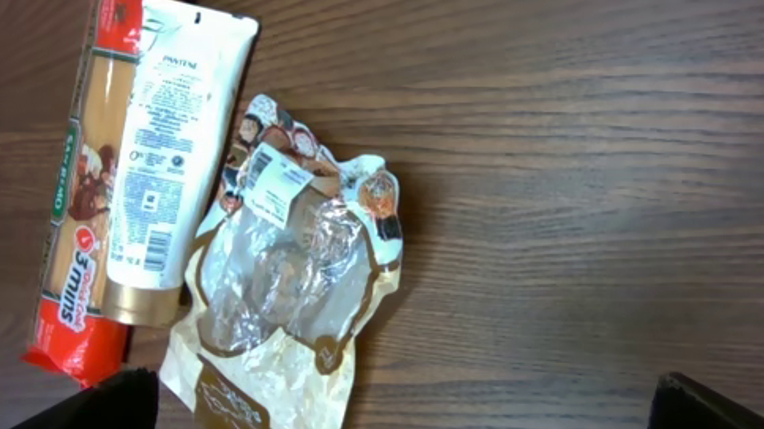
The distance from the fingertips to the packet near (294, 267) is 210 mm.
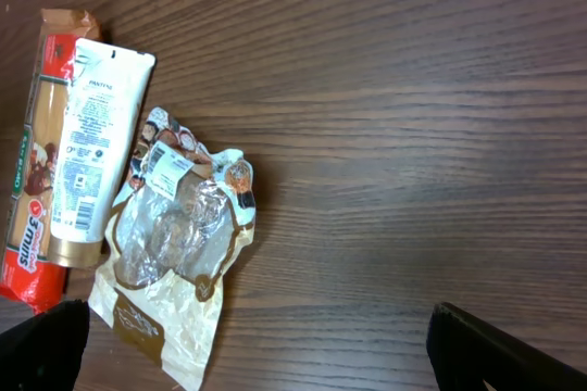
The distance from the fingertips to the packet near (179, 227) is 208 mm.
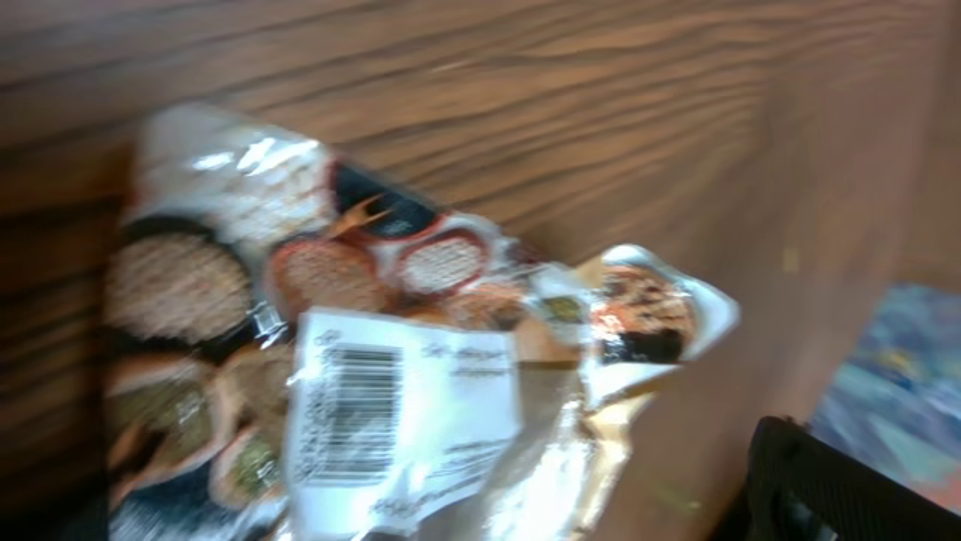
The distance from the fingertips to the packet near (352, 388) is 27 mm.
